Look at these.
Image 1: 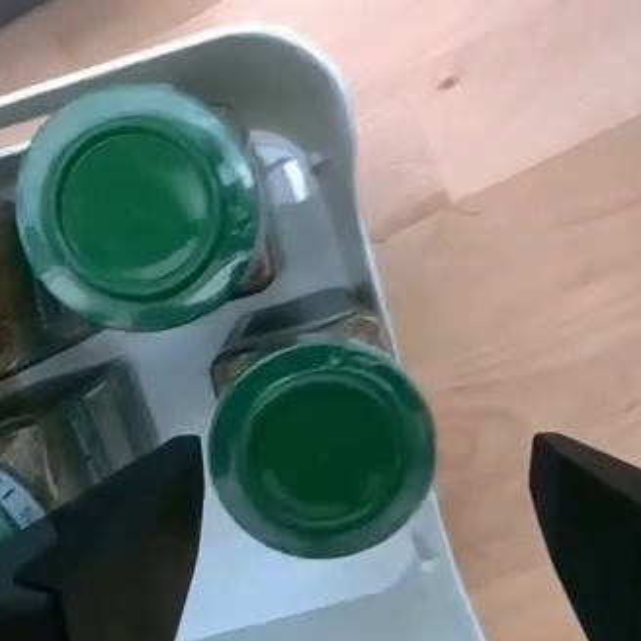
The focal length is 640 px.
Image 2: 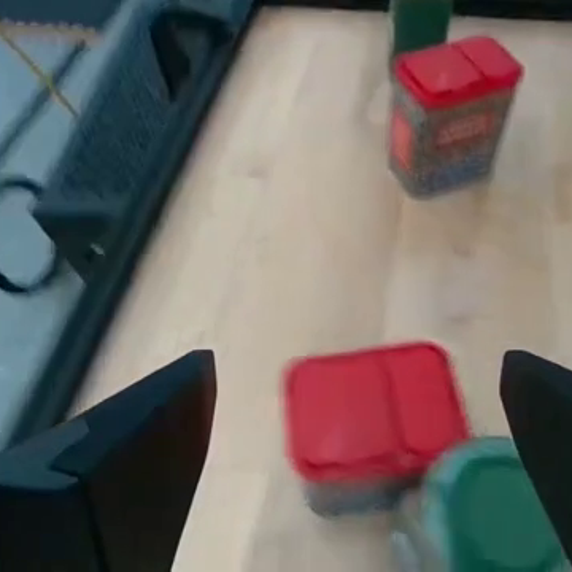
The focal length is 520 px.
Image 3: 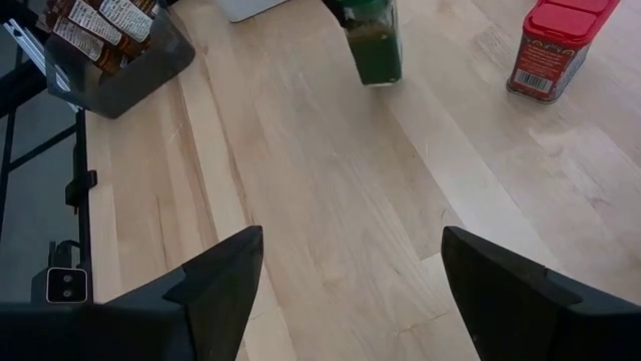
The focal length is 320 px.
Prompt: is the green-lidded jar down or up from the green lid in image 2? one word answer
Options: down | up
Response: up

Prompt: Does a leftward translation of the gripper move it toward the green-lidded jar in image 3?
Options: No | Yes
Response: No

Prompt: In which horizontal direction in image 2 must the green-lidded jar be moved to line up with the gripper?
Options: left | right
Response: left

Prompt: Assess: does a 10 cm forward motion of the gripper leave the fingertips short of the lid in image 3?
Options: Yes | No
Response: Yes

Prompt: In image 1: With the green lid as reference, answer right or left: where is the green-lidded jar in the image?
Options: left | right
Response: left

